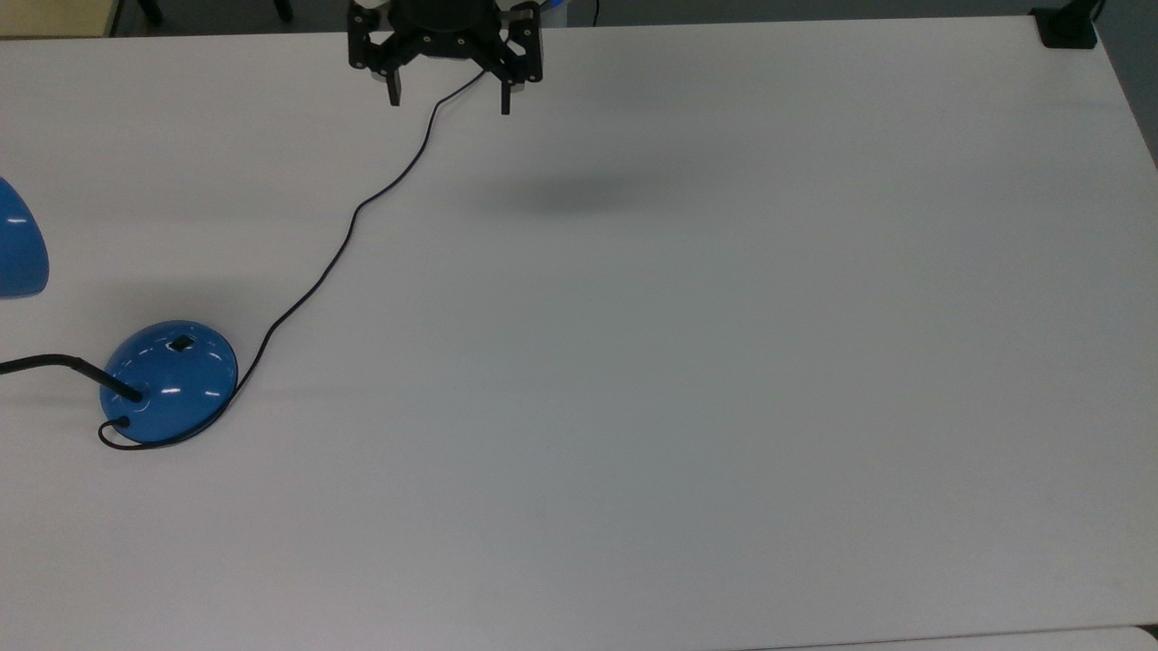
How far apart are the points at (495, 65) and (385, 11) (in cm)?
8.9
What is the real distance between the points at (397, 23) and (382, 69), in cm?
5.1
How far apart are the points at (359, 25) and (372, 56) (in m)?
0.038
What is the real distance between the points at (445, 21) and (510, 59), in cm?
9.9
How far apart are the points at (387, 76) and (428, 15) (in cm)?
10.5
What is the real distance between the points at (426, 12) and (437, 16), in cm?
0.8
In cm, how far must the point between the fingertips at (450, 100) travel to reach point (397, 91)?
4.4
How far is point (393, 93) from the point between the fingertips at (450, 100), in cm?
4.9
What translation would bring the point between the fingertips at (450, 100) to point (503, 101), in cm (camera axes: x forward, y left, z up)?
-1.5, -4.7, -0.5
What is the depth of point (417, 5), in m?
0.551
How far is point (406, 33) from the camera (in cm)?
60.6
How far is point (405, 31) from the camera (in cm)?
60.3
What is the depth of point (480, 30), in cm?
60.2
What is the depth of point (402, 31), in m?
0.604
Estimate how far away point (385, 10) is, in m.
0.594
